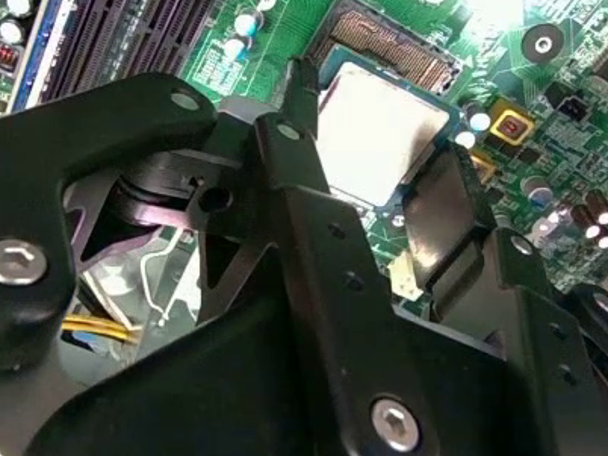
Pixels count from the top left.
<question>Which is the more distant of point (295, 376) and point (410, 135)?</question>
<answer>point (410, 135)</answer>
<question>Does the cpu at (377, 129) sit beyond the 8 centimeters mark from the camera? (Y/N)</question>
<answer>Y</answer>
<question>What is the depth value of point (452, 305) (centimeters)? Number only.</question>
<answer>12.2</answer>
